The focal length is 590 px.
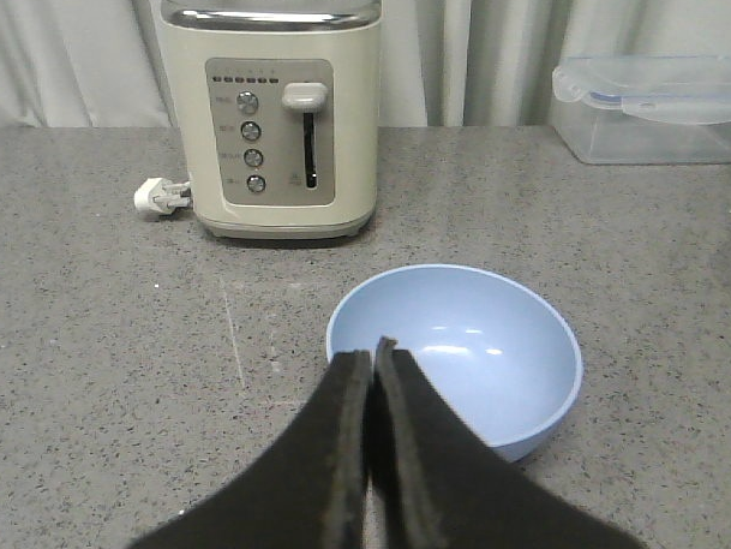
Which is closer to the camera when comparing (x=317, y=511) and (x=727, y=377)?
(x=317, y=511)

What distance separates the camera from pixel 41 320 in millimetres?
409

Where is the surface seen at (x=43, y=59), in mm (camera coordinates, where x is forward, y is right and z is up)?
(625, -341, 228)

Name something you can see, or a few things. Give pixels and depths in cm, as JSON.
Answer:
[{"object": "cream toaster", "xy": [270, 113], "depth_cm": 39.9}]

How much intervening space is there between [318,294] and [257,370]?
0.270 ft

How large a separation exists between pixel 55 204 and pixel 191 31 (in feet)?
0.822

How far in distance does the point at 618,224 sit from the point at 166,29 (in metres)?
0.391

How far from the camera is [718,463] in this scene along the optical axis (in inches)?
12.64

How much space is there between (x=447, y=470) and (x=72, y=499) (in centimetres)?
29.0

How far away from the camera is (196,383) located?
0.363m

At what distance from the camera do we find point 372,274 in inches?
17.79

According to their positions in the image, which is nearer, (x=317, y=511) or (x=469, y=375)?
(x=317, y=511)

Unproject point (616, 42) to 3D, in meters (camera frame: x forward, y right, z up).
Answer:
(0.655, 0.282, 0.260)

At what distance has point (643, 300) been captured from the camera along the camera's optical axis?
1.409 feet

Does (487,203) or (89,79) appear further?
(89,79)

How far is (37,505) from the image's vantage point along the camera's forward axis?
0.299m

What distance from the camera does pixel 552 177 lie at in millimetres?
582

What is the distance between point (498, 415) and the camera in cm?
33.9
